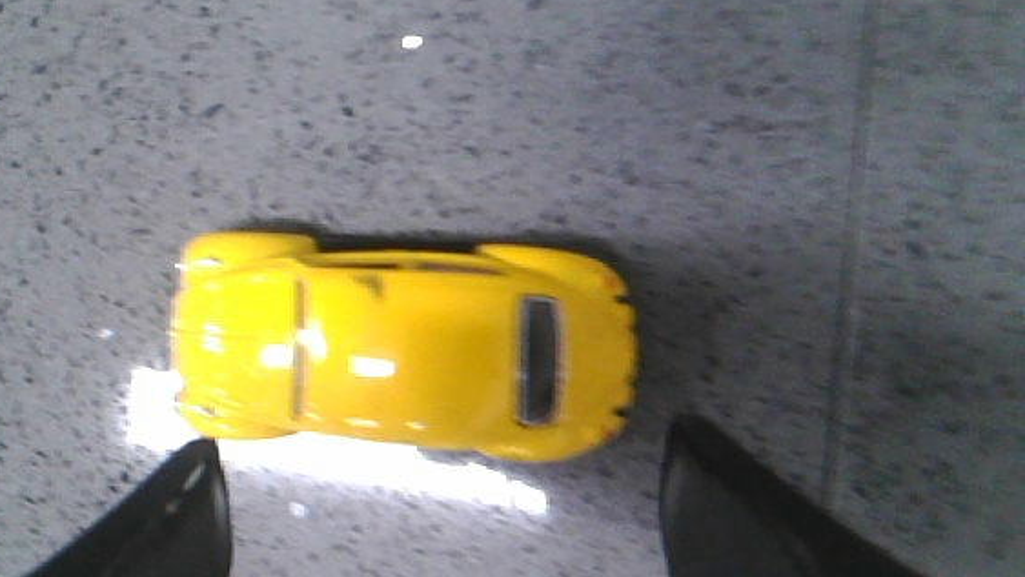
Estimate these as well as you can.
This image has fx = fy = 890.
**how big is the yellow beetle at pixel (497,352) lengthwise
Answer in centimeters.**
Estimated 10.3 cm.

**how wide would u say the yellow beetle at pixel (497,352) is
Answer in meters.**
Roughly 0.040 m.

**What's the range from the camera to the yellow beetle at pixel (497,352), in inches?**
Depth: 7.1 in.

